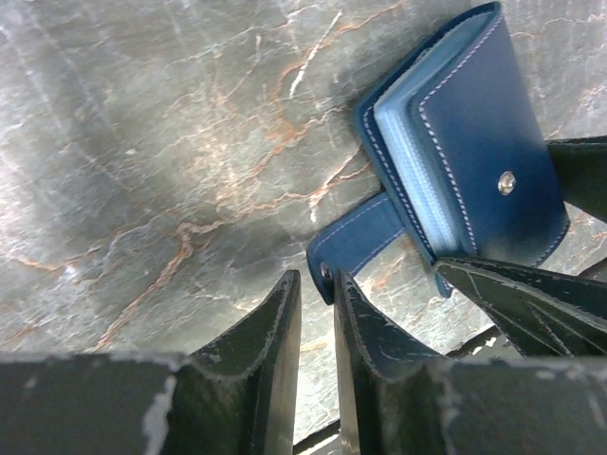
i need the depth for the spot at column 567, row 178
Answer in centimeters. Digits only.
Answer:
18.0
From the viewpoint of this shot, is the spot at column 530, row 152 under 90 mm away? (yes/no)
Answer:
No.
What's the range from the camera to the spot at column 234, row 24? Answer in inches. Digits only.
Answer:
4.9
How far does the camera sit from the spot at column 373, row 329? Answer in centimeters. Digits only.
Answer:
9.0
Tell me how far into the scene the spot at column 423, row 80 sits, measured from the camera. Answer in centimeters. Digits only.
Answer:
13.2
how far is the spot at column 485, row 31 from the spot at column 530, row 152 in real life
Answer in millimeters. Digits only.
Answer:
51
